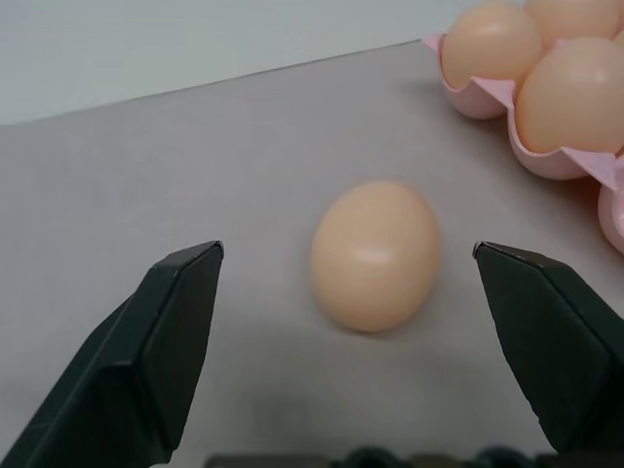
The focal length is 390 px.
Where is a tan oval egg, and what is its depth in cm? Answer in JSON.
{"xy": [570, 97], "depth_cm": 13.1}
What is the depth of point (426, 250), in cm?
11.3
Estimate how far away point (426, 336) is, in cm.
12.0
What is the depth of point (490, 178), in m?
0.162
